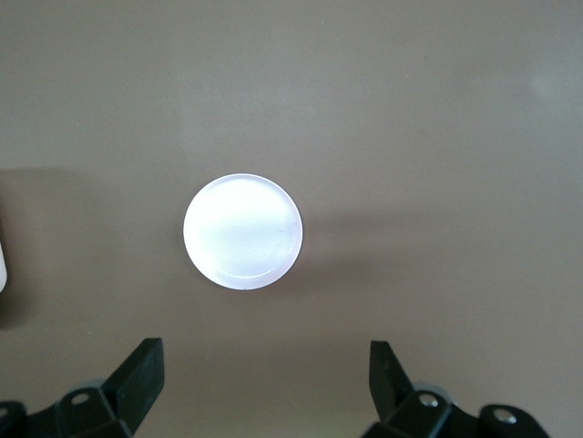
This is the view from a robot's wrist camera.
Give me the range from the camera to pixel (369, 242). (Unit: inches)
22.8
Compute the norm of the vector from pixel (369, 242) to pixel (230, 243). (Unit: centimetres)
22.7
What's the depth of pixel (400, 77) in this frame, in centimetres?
53.6
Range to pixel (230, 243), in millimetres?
568
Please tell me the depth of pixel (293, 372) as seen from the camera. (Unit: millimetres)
614
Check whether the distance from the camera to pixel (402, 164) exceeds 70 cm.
no
